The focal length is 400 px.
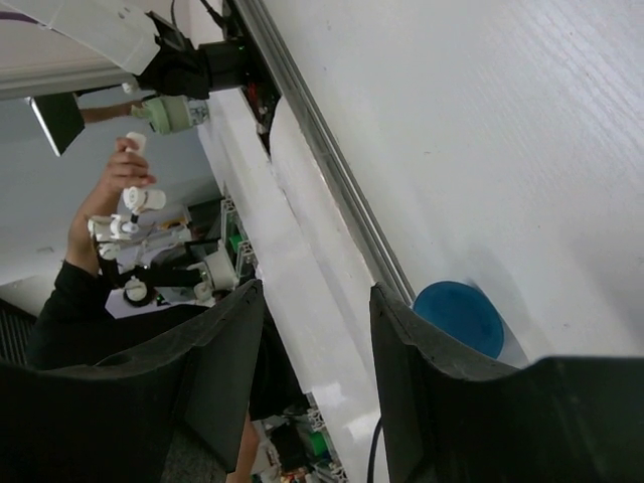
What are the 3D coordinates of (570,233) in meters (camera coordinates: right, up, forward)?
(0.127, 0.003, 0.209)

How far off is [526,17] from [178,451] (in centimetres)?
23.0

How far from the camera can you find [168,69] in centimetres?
47.5

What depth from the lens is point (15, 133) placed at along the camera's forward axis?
2.11 metres

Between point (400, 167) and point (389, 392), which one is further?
point (400, 167)

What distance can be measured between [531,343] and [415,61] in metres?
0.20

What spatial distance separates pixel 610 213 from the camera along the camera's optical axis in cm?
18.7

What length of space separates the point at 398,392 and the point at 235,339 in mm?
48

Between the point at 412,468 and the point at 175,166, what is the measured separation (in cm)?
301.8

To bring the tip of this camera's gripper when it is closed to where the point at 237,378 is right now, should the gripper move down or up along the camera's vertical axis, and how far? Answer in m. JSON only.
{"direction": "down", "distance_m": 0.020}

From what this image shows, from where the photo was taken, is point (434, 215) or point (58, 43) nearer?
point (434, 215)

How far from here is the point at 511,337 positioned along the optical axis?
0.27 m

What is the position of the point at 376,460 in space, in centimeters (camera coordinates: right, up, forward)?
(7.0, -33.6, 59.4)

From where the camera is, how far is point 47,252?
2720mm

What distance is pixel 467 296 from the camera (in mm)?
276

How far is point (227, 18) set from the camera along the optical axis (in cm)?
56.3

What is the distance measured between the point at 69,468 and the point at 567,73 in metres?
0.23

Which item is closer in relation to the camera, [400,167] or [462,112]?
[462,112]

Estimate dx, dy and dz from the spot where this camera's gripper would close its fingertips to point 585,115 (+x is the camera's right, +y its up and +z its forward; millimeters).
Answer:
(125, 77, 34)

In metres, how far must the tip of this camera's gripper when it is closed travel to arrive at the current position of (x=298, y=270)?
0.52

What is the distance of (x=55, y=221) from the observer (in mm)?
2573

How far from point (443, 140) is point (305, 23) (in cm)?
21.8

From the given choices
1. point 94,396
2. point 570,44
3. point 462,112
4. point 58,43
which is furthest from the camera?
point 58,43

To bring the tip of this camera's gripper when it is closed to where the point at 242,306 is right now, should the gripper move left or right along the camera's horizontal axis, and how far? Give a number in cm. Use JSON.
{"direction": "left", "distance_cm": 2.0}

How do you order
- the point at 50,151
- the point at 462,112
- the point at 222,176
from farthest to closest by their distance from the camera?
the point at 50,151
the point at 222,176
the point at 462,112

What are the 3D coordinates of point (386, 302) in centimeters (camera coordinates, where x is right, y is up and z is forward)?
(1.7, -1.9, 11.7)

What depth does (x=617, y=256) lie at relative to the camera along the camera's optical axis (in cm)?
19.0
